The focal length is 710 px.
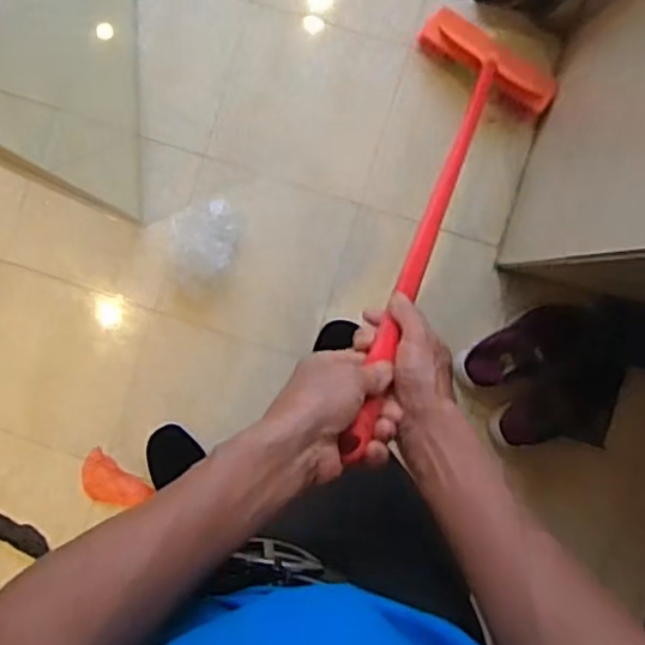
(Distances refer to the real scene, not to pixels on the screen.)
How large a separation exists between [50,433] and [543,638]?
100.2 cm

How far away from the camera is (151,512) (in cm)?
39.6

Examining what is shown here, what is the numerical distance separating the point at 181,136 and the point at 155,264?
0.781ft

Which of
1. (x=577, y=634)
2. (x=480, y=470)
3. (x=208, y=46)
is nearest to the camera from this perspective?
(x=577, y=634)

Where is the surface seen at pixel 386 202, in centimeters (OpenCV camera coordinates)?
(10.7, -21.5, 126.0)

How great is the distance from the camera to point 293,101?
1260 mm

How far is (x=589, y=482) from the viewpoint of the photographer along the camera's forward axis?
1293mm

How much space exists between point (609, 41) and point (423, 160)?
0.32m

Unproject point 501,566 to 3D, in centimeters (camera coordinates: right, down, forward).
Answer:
(10.5, 14.7, 46.6)

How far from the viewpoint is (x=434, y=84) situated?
1245 millimetres

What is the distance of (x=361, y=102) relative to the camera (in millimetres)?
1262

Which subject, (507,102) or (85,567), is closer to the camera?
(85,567)

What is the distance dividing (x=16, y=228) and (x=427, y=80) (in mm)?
786

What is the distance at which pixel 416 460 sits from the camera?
0.53 metres

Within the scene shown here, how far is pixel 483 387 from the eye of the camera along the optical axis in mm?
1281

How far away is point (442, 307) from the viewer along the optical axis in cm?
126.8

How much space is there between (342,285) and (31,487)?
65.5 centimetres

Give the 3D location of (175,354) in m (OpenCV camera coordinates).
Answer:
(-0.263, 0.054, 1.232)

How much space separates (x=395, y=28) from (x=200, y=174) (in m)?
0.43

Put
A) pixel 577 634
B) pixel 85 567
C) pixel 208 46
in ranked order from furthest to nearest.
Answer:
pixel 208 46 → pixel 577 634 → pixel 85 567

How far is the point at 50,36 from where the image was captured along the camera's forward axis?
1.20 metres

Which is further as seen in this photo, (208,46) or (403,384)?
(208,46)
